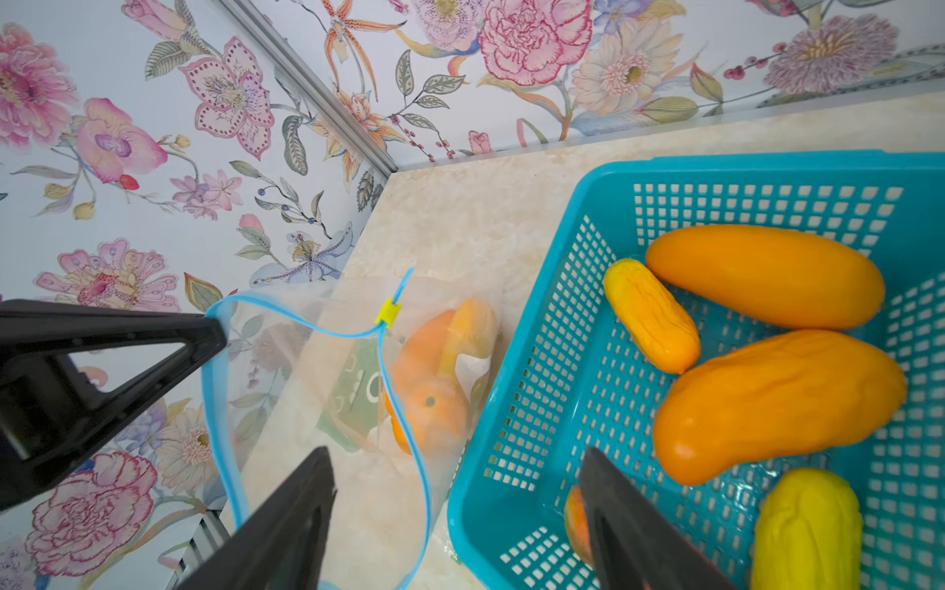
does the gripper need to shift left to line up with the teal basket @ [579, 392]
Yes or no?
No
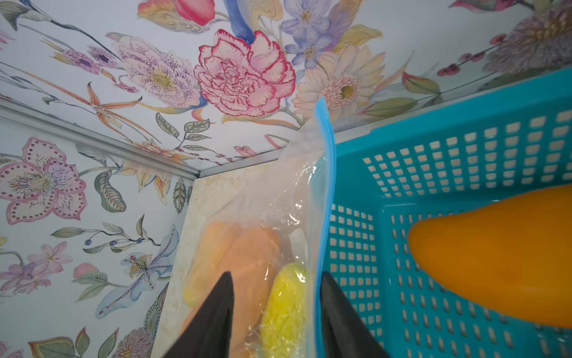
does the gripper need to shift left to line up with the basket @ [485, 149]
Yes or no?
No
